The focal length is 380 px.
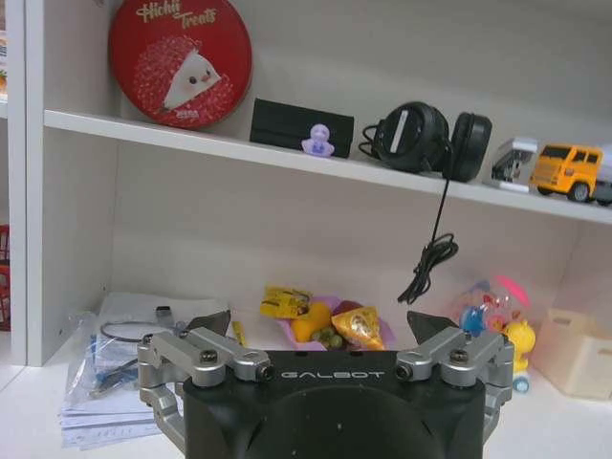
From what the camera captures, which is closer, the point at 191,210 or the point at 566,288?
the point at 191,210

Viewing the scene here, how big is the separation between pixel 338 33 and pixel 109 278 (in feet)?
2.053

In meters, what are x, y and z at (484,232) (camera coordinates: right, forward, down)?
(0.383, 0.783, 0.001)

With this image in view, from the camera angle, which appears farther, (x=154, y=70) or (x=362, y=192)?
(x=362, y=192)

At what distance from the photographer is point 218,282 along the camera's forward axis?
758 mm

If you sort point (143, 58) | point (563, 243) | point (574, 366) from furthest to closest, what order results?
point (563, 243) > point (574, 366) > point (143, 58)

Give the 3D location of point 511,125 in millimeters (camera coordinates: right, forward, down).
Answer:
(411, 729, -210)

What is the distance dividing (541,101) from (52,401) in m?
0.941

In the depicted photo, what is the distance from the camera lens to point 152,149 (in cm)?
67.7

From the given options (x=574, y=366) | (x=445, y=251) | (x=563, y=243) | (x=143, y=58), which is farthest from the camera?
(x=563, y=243)

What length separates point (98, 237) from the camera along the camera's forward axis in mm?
647

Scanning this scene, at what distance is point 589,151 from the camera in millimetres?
576

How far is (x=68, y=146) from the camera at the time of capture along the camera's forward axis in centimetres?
49.5

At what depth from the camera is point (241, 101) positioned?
0.616 meters

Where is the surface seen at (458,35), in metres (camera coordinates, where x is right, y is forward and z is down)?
(0.285, 0.674, -0.357)

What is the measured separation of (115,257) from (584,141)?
3.168 feet

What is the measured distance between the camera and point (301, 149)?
0.593 metres

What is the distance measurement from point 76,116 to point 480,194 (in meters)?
0.521

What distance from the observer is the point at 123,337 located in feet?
1.764

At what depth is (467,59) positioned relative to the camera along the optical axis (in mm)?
687

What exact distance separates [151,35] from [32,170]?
0.887ft

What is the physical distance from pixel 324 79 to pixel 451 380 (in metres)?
0.637
